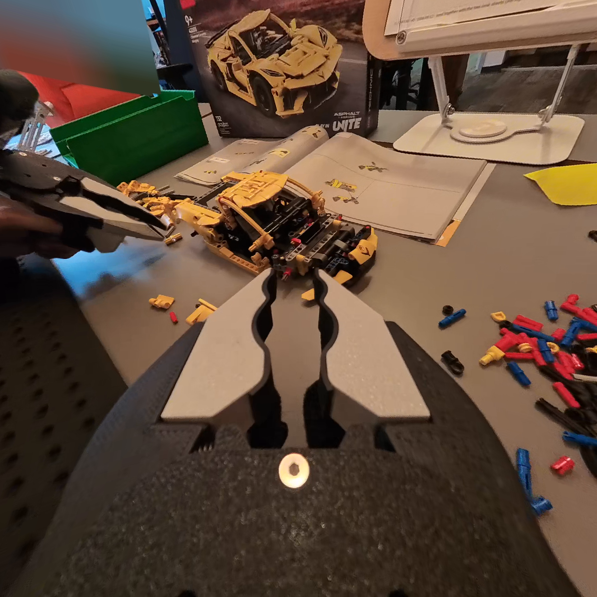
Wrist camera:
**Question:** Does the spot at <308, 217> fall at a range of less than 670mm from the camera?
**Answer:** yep

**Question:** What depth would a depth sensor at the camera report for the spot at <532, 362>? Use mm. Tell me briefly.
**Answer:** Approximately 172mm.

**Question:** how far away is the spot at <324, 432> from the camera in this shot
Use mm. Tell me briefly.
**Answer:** I'd say 167mm.

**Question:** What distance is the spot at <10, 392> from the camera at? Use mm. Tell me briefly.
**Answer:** Its depth is about 209mm.

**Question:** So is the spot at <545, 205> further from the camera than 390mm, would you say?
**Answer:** nope

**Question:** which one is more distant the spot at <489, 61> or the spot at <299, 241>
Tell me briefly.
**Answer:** The spot at <489, 61> lies farther out.

